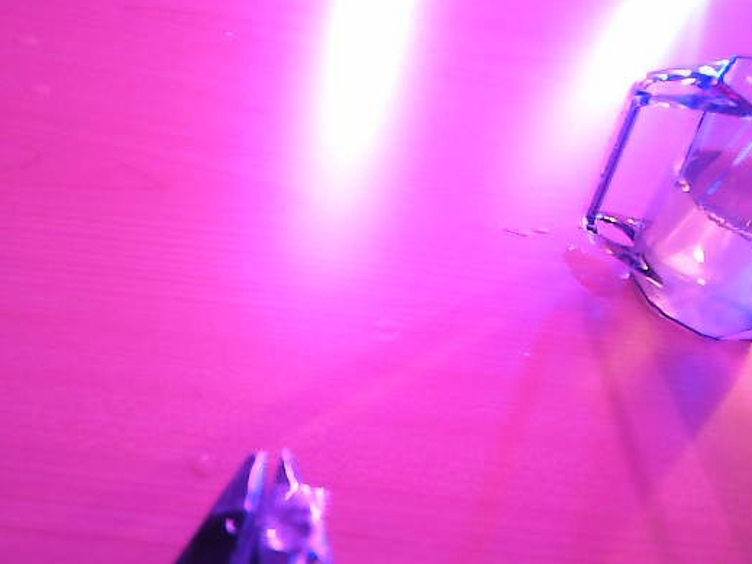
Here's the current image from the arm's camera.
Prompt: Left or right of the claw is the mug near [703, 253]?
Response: right

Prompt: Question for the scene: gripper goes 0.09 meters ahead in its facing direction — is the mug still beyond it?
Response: yes

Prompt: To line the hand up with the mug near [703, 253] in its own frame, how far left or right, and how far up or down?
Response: 0.159 meters to the right; 0.064 meters down

